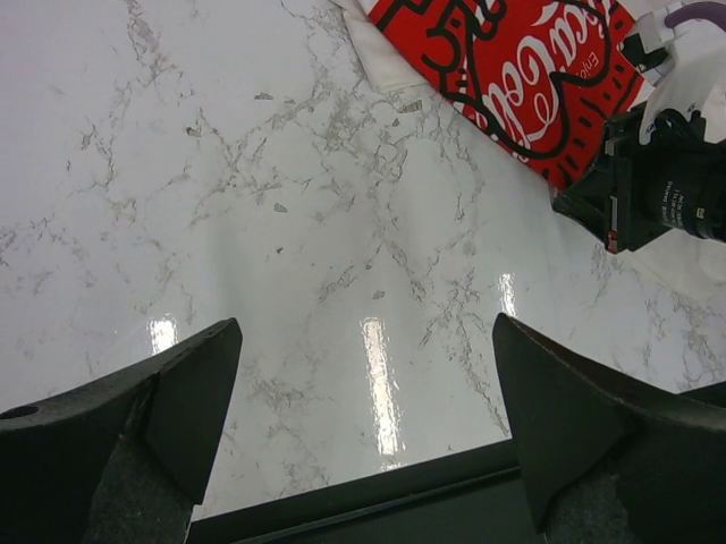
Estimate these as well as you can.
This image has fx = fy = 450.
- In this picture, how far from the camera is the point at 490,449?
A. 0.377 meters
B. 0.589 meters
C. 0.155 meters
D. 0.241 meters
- A
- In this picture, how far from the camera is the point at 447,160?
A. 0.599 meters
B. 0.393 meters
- B
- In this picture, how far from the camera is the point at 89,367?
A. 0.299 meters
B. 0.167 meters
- A
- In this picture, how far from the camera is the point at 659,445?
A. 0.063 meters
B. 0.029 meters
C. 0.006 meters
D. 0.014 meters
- A
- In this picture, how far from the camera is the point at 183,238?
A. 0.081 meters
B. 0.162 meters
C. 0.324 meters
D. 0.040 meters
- C
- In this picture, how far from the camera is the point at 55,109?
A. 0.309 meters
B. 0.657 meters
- A
